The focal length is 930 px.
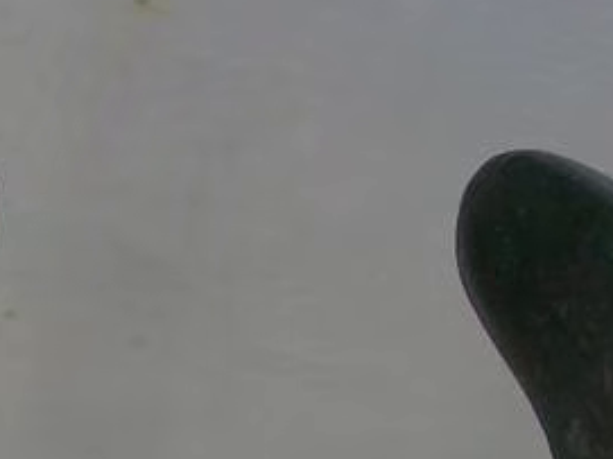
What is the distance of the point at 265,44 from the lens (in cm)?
49.3

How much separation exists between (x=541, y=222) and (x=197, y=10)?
409 millimetres

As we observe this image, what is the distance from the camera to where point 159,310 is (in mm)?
610

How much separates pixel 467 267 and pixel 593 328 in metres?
0.027

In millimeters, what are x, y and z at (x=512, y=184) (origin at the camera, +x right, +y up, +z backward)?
(22, 5, -102)

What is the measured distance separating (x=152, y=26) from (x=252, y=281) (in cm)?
18.8

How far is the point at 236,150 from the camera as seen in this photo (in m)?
0.534

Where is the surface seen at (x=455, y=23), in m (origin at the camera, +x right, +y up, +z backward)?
(0.078, 0.109, -0.493)

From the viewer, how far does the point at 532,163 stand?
10.3 centimetres

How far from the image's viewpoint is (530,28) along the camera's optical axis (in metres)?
0.498

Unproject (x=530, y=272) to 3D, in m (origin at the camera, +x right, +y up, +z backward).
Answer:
(0.021, -0.004, -0.094)

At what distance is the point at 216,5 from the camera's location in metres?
0.477

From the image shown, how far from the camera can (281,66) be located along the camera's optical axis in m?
0.503

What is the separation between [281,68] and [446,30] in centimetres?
9.0

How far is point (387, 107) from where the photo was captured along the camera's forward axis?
0.523 m

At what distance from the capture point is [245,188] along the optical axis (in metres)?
0.552
